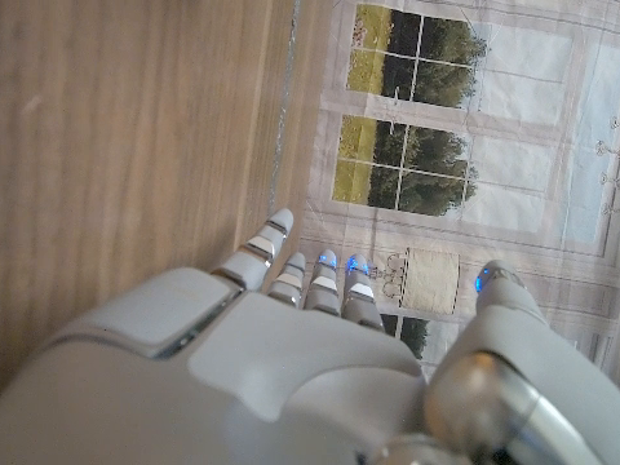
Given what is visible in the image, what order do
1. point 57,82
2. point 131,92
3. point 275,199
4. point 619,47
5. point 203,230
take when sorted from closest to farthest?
point 57,82, point 131,92, point 203,230, point 275,199, point 619,47

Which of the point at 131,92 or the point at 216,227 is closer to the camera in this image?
the point at 131,92

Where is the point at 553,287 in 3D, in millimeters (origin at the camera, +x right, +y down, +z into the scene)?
(494, 103, 512)

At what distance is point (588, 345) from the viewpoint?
50.6cm

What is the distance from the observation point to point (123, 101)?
0.105m

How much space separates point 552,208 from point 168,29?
0.658m

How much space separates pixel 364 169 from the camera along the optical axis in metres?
0.548

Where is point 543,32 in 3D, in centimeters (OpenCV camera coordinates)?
(44.2, -35.0, 49.4)

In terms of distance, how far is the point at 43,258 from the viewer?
0.086 metres

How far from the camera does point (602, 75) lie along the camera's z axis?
0.485m

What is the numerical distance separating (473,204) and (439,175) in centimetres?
8.6

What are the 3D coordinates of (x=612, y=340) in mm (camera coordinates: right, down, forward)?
(623, 205, 497)

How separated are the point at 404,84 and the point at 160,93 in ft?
1.709

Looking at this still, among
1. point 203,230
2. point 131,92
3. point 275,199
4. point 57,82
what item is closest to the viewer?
point 57,82

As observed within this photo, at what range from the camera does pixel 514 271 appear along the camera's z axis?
0.519m

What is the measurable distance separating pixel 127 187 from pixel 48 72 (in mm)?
37

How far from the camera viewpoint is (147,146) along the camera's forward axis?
119mm

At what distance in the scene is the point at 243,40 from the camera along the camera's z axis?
188 mm

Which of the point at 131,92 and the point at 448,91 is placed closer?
the point at 131,92

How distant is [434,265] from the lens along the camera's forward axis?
53.7cm

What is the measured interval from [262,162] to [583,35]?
66.8 centimetres

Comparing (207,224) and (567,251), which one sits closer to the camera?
(207,224)

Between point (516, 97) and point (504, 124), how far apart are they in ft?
0.169
